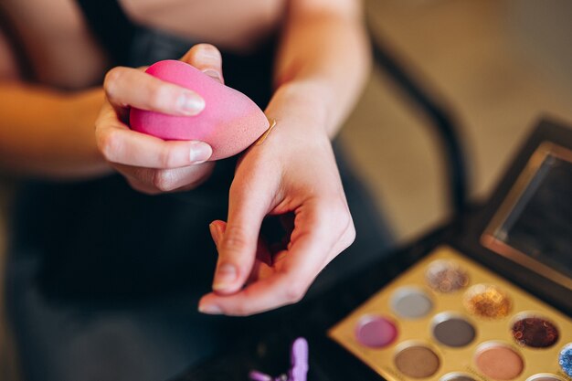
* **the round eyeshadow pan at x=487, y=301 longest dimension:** 2.5 centimeters.
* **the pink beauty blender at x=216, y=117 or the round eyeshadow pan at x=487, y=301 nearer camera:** The pink beauty blender.
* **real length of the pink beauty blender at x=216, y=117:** 5.8 centimeters.
